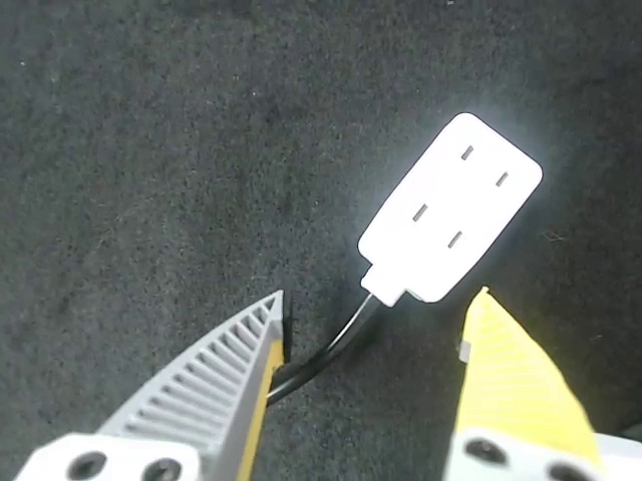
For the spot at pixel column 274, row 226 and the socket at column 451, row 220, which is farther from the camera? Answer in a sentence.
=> Depth comparison of the spot at pixel column 274, row 226 and the socket at column 451, row 220: the farther is the spot at pixel column 274, row 226.
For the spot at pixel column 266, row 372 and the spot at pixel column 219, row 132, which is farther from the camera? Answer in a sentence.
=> Depth comparison of the spot at pixel column 266, row 372 and the spot at pixel column 219, row 132: the farther is the spot at pixel column 219, row 132.
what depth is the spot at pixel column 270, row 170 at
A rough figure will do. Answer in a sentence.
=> The picture puts the spot at pixel column 270, row 170 at a depth of 0.15 meters.
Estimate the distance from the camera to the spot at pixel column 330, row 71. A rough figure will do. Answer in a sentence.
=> The spot at pixel column 330, row 71 is at a depth of 0.15 meters.
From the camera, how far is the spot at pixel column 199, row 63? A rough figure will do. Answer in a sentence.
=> Looking through the camera, the spot at pixel column 199, row 63 is about 0.15 meters away.
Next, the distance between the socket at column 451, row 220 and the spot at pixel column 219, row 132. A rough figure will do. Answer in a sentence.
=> The distance of the socket at column 451, row 220 from the spot at pixel column 219, row 132 is about 0.08 meters.
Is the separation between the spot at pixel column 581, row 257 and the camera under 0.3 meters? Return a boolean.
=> True
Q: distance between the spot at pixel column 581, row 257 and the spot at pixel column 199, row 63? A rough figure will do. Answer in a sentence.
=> The actual distance between the spot at pixel column 581, row 257 and the spot at pixel column 199, row 63 is close to 0.14 meters.
